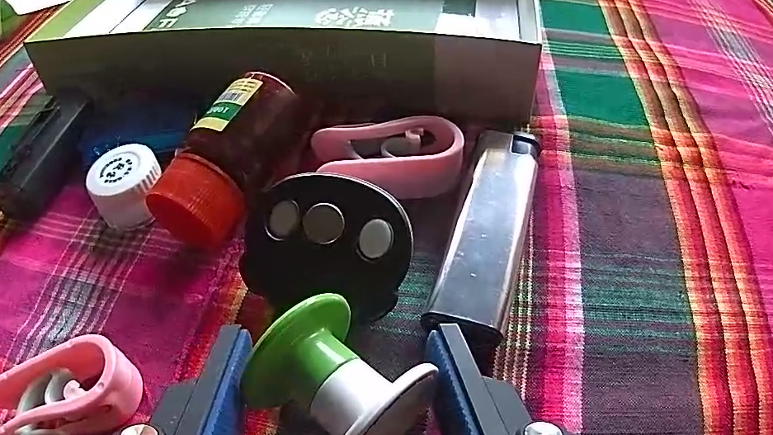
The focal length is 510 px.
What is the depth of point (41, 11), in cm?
34.8
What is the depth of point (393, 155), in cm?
16.6
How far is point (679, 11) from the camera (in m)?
0.239
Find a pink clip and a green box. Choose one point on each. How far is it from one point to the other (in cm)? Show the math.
Pink clip: pixel (408, 173), depth ≈ 15.4 cm
Green box: pixel (408, 13), depth ≈ 24.5 cm
Offset in the image plane ≈ 9.1 cm
Depth offset = 24.5 - 15.4 = 9.1 cm
Straight-line distance = √(offset in the image plane² + depth offset²) = √(9.1² + 9.1²) = 12.9 cm
